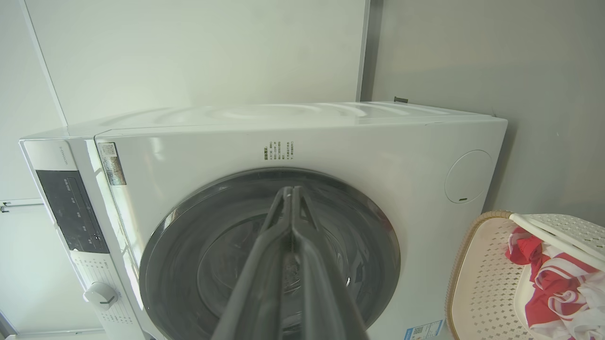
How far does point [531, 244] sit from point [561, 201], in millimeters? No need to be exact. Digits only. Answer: 88
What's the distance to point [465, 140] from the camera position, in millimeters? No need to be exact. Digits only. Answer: 422
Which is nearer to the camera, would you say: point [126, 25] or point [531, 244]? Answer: point [531, 244]
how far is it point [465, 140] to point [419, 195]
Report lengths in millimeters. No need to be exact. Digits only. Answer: 128
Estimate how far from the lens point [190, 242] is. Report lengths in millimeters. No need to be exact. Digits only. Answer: 411
